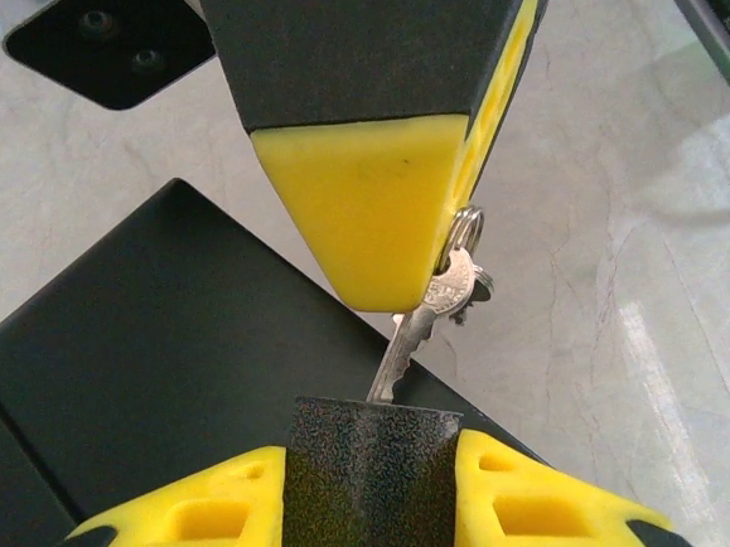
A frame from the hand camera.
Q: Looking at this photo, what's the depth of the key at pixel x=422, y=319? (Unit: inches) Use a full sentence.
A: The key at pixel x=422, y=319 appears at a camera distance of 4.2 inches.
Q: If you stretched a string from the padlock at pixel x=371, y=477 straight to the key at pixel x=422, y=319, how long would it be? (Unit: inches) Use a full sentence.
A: The Euclidean distance from the padlock at pixel x=371, y=477 to the key at pixel x=422, y=319 measures 1.4 inches.
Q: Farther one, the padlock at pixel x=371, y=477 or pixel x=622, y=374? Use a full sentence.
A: Comparing pixel x=622, y=374 and the padlock at pixel x=371, y=477, the more distant object is pixel x=622, y=374.
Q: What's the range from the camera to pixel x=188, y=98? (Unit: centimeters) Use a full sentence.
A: The depth of pixel x=188, y=98 is 41.5 centimeters.
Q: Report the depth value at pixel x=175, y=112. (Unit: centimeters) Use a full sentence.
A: Pixel x=175, y=112 lies at roughly 41.0 centimeters from the camera.
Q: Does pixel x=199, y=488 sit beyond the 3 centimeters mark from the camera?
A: yes
